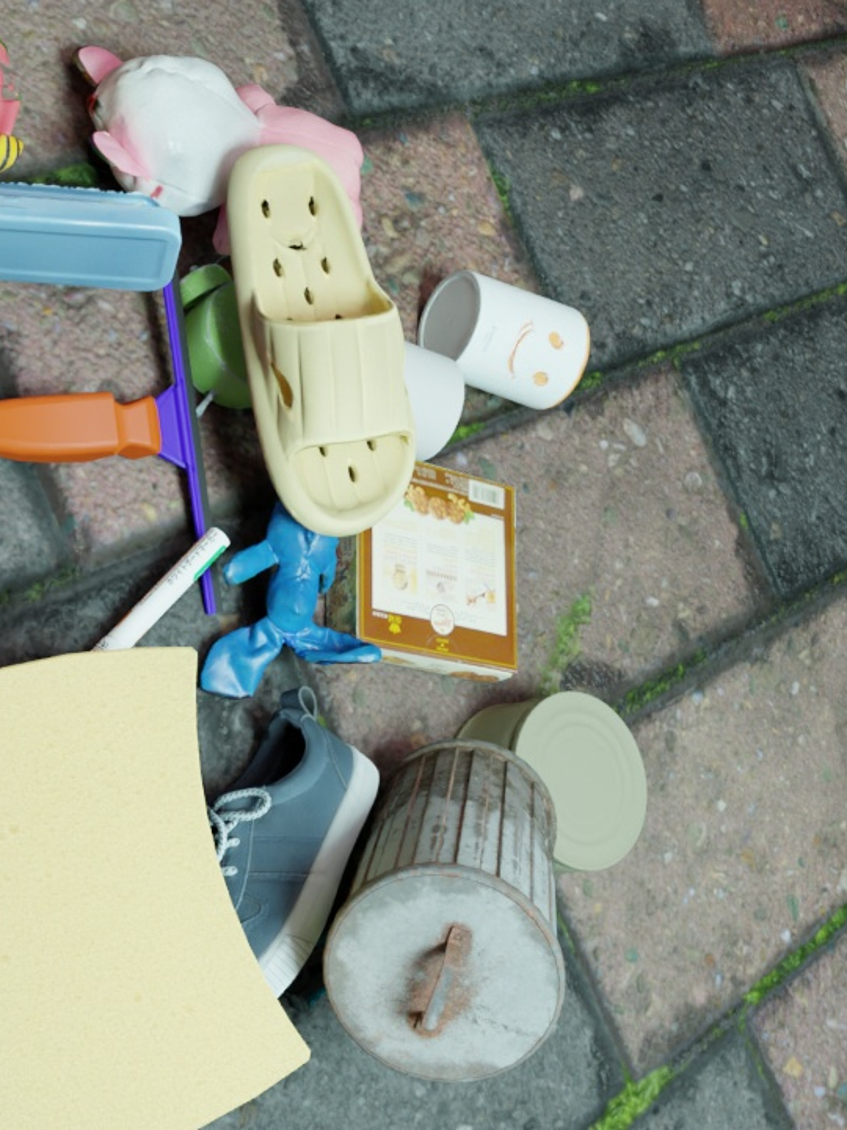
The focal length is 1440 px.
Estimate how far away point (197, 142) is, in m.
0.944
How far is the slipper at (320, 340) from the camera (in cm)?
91.4
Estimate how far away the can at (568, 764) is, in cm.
102.0
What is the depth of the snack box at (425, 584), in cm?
102.6
